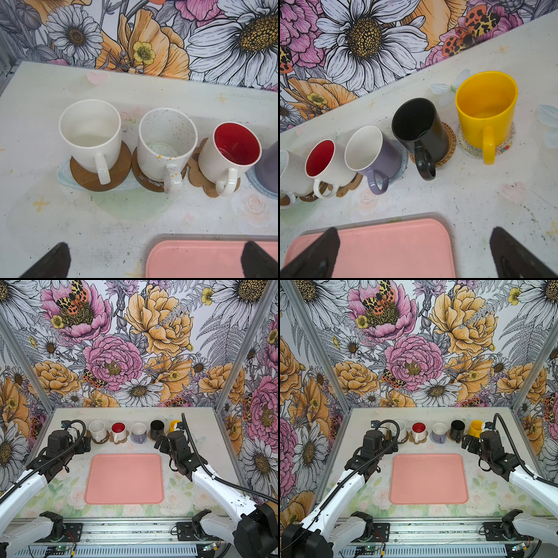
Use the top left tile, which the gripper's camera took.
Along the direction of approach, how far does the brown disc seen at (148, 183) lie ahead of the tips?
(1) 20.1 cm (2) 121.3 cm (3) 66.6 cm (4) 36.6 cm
1
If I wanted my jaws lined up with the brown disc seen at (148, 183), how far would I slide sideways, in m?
0.012 m left
